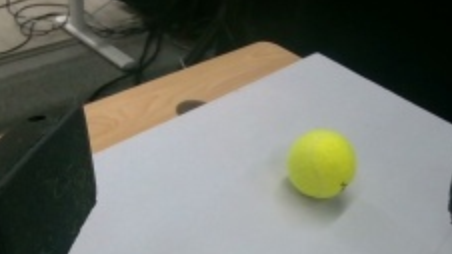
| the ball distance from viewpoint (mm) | 393 |
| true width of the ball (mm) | 65 |
